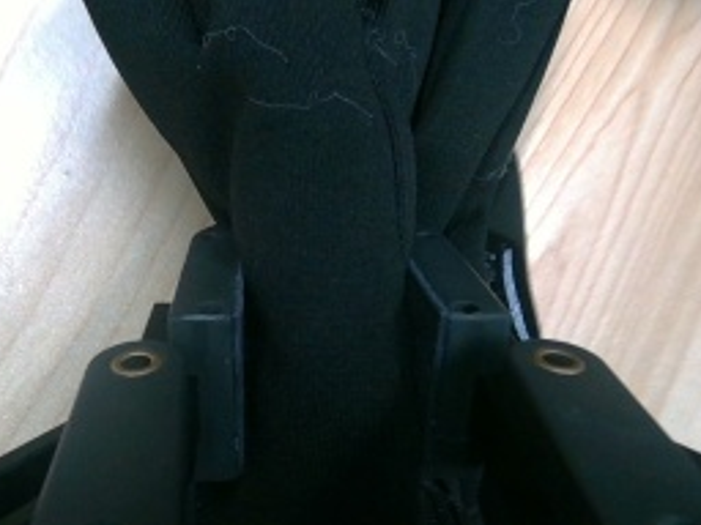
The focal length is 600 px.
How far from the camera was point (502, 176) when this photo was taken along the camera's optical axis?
126mm

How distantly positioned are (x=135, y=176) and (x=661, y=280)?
0.124 metres

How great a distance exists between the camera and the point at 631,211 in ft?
0.504

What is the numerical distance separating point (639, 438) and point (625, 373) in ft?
0.276

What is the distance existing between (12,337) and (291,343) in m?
0.058

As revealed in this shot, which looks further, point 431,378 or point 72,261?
point 72,261

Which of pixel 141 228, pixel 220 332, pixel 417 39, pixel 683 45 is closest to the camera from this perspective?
pixel 220 332

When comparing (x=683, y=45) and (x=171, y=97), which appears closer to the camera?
(x=171, y=97)

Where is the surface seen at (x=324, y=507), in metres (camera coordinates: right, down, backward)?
(-0.004, 0.038, -0.091)

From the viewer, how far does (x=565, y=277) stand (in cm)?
14.4

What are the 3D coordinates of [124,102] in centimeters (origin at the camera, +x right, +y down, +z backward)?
(-4.8, -3.4, -12.3)

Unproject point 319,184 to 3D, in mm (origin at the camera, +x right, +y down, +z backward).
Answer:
(-5, -11, -86)

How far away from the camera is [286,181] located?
8.5 centimetres

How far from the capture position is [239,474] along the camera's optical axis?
0.084m

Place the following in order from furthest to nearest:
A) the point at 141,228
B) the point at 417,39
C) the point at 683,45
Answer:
the point at 683,45
the point at 141,228
the point at 417,39

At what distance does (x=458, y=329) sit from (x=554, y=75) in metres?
0.100

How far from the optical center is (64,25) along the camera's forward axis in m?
0.123

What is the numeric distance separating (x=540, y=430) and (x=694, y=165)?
124mm

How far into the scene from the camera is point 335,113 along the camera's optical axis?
0.084m

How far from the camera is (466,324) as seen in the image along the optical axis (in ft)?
0.270

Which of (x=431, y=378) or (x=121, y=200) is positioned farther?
(x=121, y=200)

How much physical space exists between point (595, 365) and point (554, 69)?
0.334ft

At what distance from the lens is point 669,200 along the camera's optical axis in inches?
6.22
